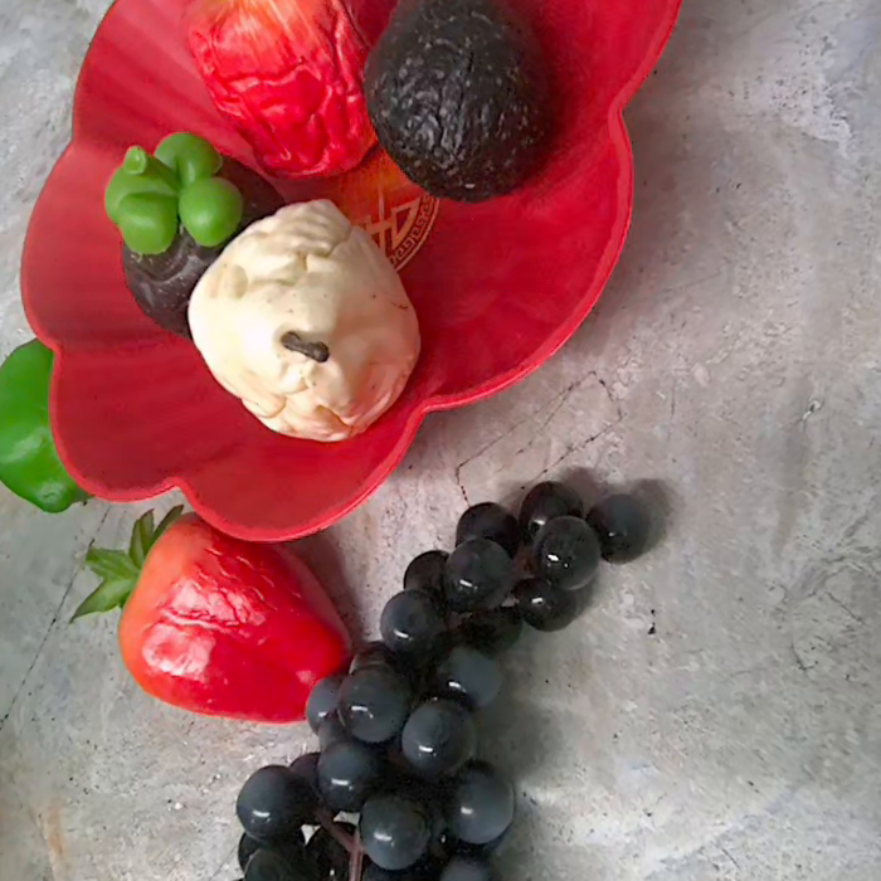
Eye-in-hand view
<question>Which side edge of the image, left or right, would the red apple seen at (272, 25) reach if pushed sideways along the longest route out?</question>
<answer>right</answer>
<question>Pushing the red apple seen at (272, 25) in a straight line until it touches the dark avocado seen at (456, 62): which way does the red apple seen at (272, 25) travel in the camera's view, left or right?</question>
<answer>right</answer>
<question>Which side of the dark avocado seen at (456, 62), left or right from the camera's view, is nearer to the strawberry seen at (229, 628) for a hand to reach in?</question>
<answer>left</answer>
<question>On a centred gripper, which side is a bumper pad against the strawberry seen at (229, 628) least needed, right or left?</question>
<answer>right</answer>
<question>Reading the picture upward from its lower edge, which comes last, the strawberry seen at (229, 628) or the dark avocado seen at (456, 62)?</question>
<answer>the dark avocado</answer>
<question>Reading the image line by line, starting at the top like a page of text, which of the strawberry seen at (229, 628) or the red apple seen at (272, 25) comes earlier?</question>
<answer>the red apple</answer>
